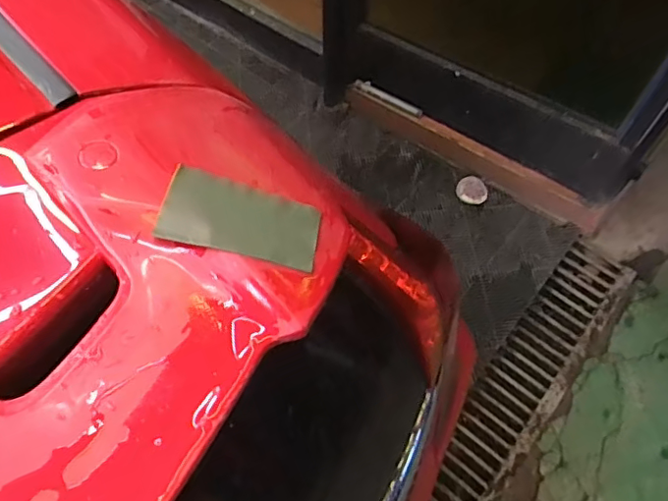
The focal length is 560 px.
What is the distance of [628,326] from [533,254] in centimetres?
41.8

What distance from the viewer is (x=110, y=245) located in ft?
1.317

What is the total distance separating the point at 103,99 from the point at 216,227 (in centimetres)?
15.8

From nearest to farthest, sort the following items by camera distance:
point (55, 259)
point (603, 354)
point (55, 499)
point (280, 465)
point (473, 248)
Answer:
point (55, 499) → point (55, 259) → point (280, 465) → point (603, 354) → point (473, 248)

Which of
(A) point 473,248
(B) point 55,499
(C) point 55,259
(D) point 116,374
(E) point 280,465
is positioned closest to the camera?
(B) point 55,499

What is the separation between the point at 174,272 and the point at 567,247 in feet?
6.811

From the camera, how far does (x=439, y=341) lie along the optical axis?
78.4 centimetres

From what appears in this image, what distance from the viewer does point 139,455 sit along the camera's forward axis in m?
0.337

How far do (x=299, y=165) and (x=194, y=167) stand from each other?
0.331ft

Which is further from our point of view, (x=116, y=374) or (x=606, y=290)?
(x=606, y=290)

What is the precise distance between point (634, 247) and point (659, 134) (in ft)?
1.566

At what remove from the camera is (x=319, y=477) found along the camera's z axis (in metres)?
0.807

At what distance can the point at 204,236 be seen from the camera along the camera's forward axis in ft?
1.335

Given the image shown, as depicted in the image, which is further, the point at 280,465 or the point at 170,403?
the point at 280,465

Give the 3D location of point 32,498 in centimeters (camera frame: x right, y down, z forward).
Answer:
(-17.4, 14.3, 32.3)

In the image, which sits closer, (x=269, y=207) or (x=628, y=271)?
(x=269, y=207)

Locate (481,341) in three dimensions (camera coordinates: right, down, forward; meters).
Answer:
(0.533, 0.328, 2.017)

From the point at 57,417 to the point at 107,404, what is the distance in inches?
1.15

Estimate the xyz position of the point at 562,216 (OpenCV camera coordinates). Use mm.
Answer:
(907, -135, 2220)

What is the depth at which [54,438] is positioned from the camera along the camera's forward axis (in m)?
0.336

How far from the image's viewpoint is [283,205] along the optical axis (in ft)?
1.463

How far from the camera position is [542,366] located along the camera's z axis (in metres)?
1.934

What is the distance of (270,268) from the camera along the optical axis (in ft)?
1.316
